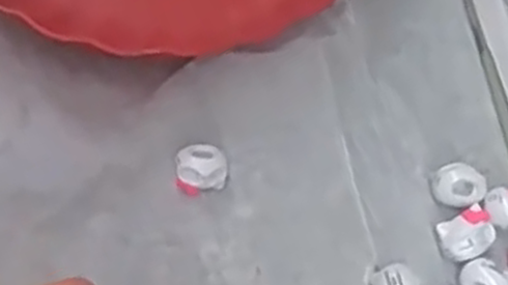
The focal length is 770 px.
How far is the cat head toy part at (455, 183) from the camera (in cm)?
38.0
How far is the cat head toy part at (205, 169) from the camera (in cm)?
37.3
